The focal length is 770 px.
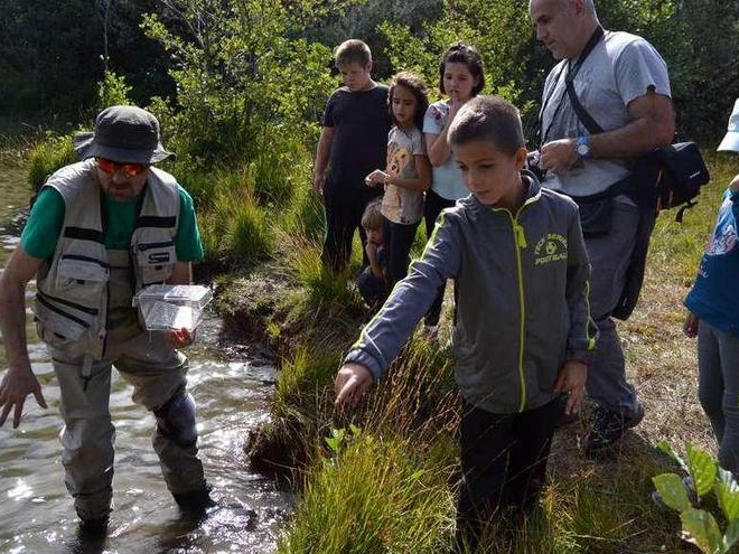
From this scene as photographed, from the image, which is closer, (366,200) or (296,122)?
(366,200)

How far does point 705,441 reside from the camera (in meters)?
3.87

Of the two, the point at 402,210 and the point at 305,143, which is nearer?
the point at 402,210

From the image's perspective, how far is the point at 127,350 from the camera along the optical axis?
135 inches

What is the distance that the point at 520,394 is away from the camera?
259 cm

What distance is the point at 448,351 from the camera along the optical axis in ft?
15.1

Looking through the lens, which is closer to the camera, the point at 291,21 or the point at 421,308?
the point at 421,308

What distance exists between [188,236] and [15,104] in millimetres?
19972

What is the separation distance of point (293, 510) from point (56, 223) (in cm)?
181

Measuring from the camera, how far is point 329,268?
5.86m

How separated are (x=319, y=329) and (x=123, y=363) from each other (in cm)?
223

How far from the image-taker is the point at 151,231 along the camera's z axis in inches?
127

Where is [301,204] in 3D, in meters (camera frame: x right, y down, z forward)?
(-0.67, -0.72, 7.67)

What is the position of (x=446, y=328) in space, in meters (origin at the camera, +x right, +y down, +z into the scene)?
(0.52, 0.35, 5.28)

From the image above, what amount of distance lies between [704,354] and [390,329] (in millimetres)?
1637

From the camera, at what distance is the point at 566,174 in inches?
143

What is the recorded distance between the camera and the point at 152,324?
3.19 metres

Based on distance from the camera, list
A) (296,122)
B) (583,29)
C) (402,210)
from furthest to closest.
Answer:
(296,122), (402,210), (583,29)

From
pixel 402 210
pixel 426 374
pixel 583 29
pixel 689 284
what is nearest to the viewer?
pixel 583 29

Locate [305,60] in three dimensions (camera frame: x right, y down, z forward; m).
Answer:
(-0.80, -2.70, 9.63)

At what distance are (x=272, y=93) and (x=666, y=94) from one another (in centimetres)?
667

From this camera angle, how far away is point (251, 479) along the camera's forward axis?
4.32 m

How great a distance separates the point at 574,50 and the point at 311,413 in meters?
2.37
